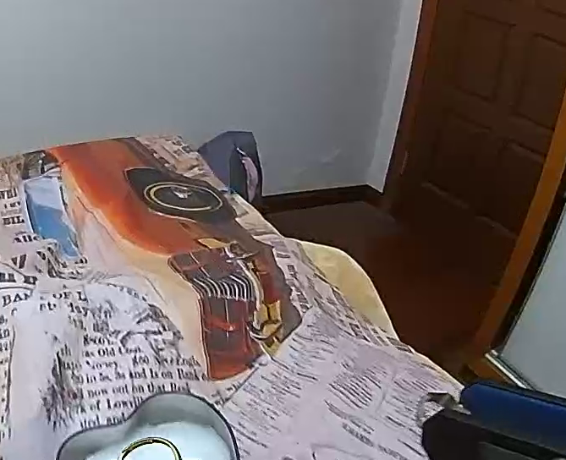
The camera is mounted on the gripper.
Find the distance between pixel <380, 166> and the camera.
Somewhere near 93.0 in.

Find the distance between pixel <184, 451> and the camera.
Somewhere near 10.4 in.

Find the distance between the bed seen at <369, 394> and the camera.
Somewhere near 14.3 in.

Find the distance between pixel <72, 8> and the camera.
Somewhere near 49.1 in.

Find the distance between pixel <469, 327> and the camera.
Somewhere near 65.9 in.

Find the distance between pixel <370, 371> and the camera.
Somewhere near 15.2 in.

